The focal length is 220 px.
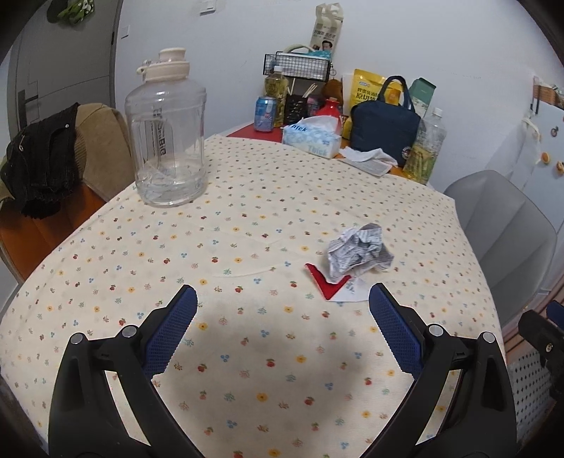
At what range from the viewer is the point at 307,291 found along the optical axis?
0.22 meters

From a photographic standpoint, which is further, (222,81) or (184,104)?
(222,81)

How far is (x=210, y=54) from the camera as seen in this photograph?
2.589ft

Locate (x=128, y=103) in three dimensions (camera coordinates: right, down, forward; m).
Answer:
(-0.196, -0.156, 0.193)

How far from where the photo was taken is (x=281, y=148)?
0.52 metres

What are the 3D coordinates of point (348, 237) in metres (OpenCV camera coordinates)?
(0.069, 0.012, 0.219)

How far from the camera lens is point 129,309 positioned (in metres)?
0.16

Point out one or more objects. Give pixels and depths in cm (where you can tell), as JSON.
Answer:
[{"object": "flat red-and-white scrap", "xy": [333, 287], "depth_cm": 21.5}, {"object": "spotted tablecloth", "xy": [246, 218], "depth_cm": 29.3}, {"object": "tissue box", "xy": [312, 139], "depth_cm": 49.8}, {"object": "can", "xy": [265, 113], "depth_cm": 60.4}, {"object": "large clear water jug", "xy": [167, 137]}, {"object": "navy bag", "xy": [386, 121], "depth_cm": 53.8}]

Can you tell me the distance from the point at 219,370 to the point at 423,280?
0.874 ft

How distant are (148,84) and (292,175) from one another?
300mm

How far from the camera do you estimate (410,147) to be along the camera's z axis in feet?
1.80

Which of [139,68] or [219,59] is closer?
[139,68]

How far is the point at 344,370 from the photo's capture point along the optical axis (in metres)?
0.15

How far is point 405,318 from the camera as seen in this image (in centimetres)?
7.5

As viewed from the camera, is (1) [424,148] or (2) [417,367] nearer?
(2) [417,367]

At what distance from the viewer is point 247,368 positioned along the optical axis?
146 mm

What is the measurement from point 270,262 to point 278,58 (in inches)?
31.88

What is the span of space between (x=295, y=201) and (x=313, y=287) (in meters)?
0.16
